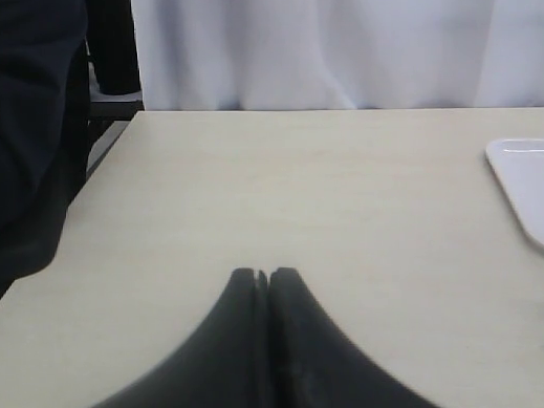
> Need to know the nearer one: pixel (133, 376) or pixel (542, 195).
Looking at pixel (133, 376) and pixel (542, 195), what sits nearer the lens is pixel (133, 376).
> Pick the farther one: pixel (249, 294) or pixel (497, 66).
Seen from the camera, of pixel (249, 294) and pixel (497, 66) the further one is pixel (497, 66).
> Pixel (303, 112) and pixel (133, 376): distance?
From pixel (303, 112) to pixel (133, 376) it is 420 millimetres.
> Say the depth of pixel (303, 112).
Along the camera's viewing axis, pixel (303, 112) is 664 millimetres out.
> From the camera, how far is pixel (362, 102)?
Pixel (362, 102) appears at a camera distance of 657 millimetres.
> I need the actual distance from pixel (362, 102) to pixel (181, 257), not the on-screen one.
The distance separating pixel (362, 102) and pixel (181, 257) is roughly 343 millimetres.
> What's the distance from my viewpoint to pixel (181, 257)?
In this image, the depth of pixel (181, 257) is roughly 432 millimetres.
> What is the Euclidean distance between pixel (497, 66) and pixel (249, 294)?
Taking depth into account, pixel (497, 66) and pixel (249, 294) are 612 millimetres apart.
